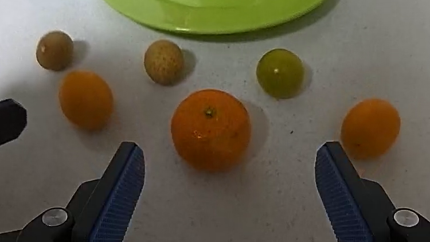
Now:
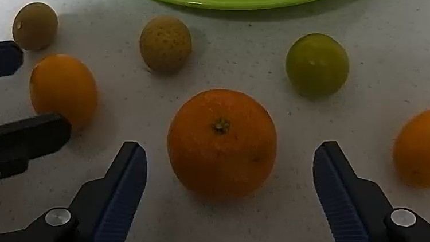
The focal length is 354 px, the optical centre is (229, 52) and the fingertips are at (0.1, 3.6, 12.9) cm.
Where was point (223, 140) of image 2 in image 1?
[212, 122]
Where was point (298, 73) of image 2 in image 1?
[265, 79]
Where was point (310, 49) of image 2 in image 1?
[274, 60]
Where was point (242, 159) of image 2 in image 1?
[226, 135]
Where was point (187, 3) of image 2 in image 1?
[178, 30]
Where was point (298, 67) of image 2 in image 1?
[265, 75]
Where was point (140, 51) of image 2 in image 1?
[145, 67]
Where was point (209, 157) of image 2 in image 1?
[203, 135]
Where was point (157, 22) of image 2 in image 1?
[157, 44]
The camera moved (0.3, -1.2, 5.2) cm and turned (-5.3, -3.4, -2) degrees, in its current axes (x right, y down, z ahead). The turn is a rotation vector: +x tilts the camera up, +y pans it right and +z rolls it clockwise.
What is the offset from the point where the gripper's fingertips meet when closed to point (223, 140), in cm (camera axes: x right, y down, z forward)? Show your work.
Match in image 1: (212, 122)
Lens distortion: small
Without the rotation = (212, 122) rotated by (5.3, 3.4, 2) degrees = (231, 88)
Parallax in y = 88 − 140 = -52 px
Pixels from centre = 88 − 52 = 36 px
Depth = (focal length × move down − pixels from centre × move ahead) ÷ parallax = (354 × (-1.2) − 36 × 5.2) ÷ (-52) = (-424.8 − 187.2) ÷ (-52) = -612 ÷ (-52) = 11.8 cm
Right of the camera = (x − centre x) × depth ÷ focal length = (223 − 229) × 11.8 ÷ 354 = -0.2 cm
Down from the camera = (y − centre y) × depth ÷ focal length = (140 − 52) × 11.8 ÷ 354 = 2.9 cm
Offset = (right, down, depth) − fingertips = (-0.2, 2.9, 11.8) − (0.1, 3.6, 12.9) = (-0.3, -0.7, -1.1) cm
Would the fingertips close on that exact spot? yes
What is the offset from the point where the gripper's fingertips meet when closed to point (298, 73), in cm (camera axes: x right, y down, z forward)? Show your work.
Match in image 1: (265, 79)
Lens distortion: small
Without the rotation = (265, 79) rotated by (5.3, 3.4, 2) degrees = (286, 48)
Parallax in y = 48 − 73 = -25 px
Pixels from centre = 48 − 52 = -4 px
Depth = (focal length × move down − pixels from centre × move ahead) ÷ parallax = (354 × (-1.2) − (-4) × 5.2) ÷ (-25) = (-424.8 − (-20.8)) ÷ (-25) = -404 ÷ (-25) = 16.2 cm
Right of the camera = (x − centre x) × depth ÷ focal length = (298 − 229) × 16.2 ÷ 354 = 3.2 cm
Down from the camera = (y − centre y) × depth ÷ focal length = (73 − 52) × 16.2 ÷ 354 = 1.0 cm
Offset = (right, down, depth) − fingertips = (3.2, 1.0, 16.2) − (0.1, 3.6, 12.9) = (3.1, -2.6, 3.3) cm
Would the fingertips close on that exact spot? no
